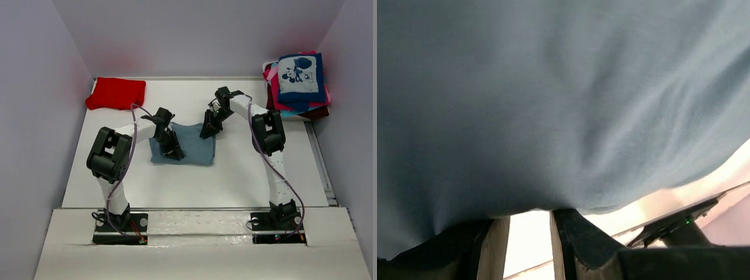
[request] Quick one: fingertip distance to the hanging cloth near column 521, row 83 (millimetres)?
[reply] 69 mm
